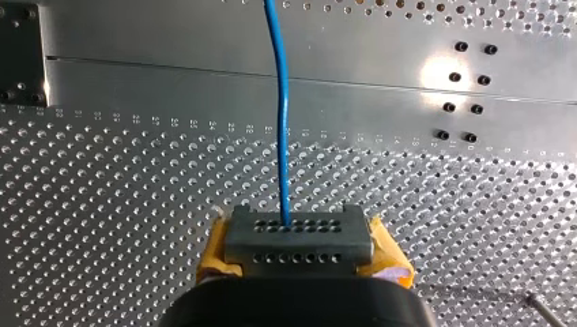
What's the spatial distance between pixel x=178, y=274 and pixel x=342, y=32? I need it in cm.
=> 33.1 cm
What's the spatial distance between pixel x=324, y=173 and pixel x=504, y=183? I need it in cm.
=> 20.0 cm
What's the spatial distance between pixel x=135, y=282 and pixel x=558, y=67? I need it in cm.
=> 52.4 cm
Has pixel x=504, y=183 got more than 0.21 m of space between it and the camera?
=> yep
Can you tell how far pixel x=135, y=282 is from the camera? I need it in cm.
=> 49.4 cm
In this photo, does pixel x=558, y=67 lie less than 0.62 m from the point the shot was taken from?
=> yep
